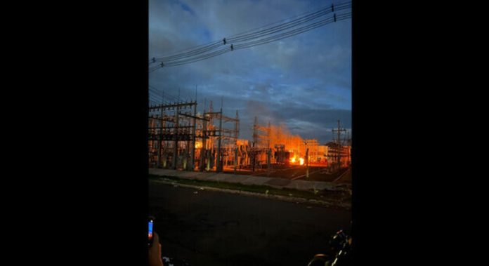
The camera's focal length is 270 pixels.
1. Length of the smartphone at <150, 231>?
14 cm
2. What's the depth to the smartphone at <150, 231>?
129 cm
